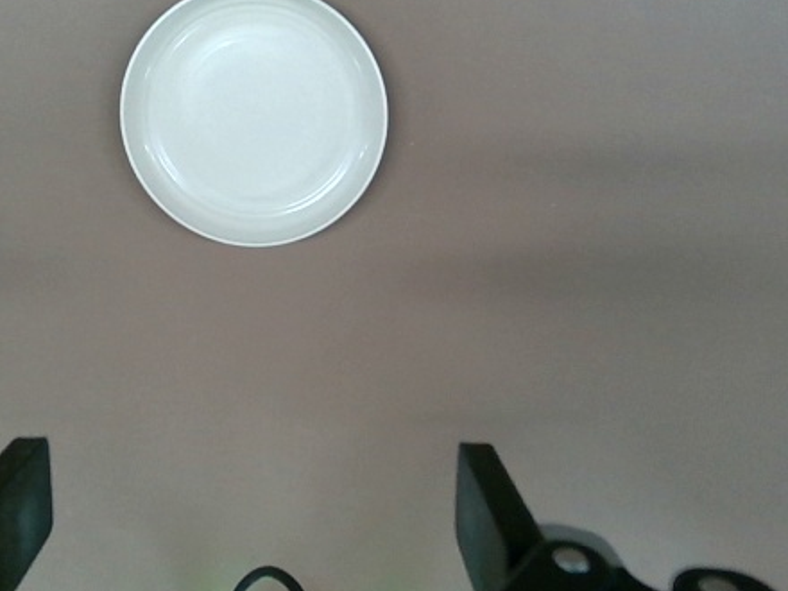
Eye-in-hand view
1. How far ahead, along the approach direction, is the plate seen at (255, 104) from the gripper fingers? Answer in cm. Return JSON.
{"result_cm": 38.4}
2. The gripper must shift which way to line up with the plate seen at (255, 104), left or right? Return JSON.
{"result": "left"}
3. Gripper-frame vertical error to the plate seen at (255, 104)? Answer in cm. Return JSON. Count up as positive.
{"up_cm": 9.3}
